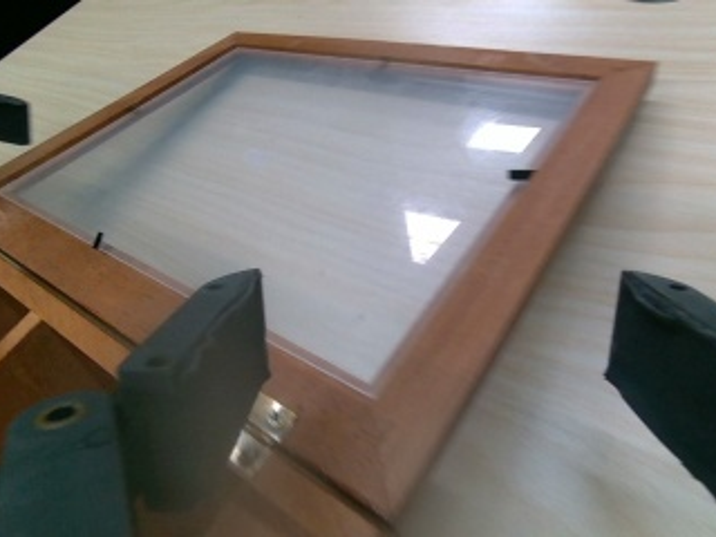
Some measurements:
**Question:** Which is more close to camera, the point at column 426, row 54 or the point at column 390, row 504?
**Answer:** point at column 390, row 504

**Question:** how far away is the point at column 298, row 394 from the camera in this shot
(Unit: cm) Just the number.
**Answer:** 10.7

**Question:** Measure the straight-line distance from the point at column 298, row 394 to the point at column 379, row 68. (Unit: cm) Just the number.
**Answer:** 21.9

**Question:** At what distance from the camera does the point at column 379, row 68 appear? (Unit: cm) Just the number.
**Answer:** 27.3

